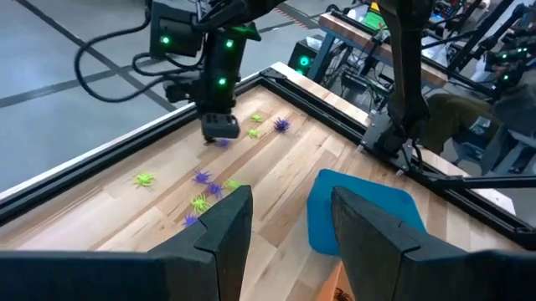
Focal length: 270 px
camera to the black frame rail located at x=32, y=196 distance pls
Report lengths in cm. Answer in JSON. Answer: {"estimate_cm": 33.0}
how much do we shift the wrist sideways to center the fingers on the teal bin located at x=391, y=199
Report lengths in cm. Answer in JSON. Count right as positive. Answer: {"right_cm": 21.0}
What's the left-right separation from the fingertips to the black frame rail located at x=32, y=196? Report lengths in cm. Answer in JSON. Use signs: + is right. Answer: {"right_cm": -30.3}
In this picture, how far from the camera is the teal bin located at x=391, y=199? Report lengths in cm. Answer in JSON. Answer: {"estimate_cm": 49.2}
